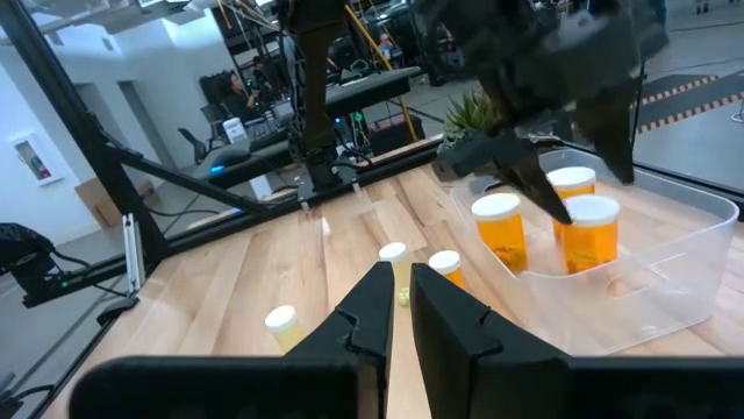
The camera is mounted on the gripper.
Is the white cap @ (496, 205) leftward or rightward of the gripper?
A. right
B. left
A
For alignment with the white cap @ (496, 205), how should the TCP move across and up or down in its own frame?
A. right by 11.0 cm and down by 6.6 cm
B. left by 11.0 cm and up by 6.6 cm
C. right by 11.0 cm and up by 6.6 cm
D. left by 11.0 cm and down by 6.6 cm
A
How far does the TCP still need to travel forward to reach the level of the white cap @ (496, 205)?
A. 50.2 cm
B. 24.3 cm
B
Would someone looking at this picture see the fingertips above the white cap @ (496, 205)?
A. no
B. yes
A
